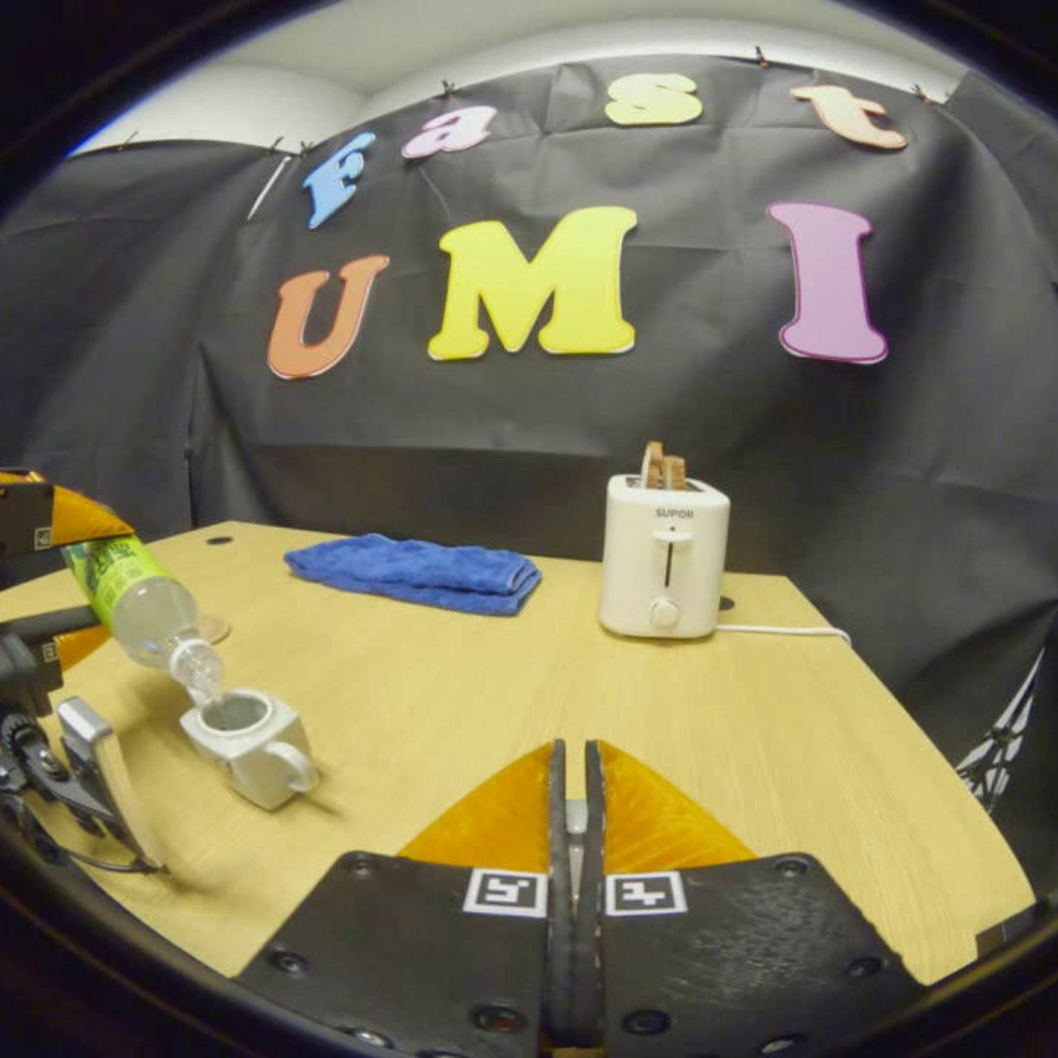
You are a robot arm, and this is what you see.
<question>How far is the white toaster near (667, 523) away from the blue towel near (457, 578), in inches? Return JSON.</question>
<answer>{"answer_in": 11}</answer>
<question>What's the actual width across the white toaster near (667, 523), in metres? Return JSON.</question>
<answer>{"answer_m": 0.12}</answer>
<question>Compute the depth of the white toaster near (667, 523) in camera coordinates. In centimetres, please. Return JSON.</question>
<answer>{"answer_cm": 45}</answer>
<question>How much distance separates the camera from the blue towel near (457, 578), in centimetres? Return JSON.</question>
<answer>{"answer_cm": 57}</answer>
